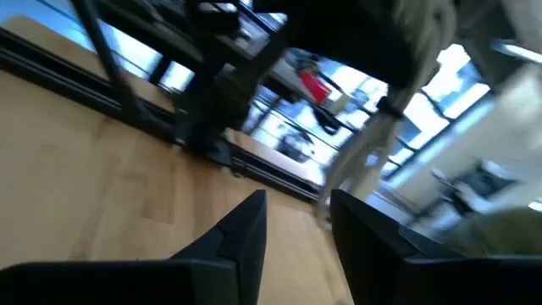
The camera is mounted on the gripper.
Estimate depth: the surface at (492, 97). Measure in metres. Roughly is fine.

3.96 m

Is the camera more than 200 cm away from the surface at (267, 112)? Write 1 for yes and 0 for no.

1

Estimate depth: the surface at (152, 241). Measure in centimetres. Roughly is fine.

34 cm

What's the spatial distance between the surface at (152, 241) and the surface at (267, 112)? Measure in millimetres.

2690 mm

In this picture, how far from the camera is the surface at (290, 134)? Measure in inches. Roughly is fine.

136 in

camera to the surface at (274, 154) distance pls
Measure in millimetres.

787 mm

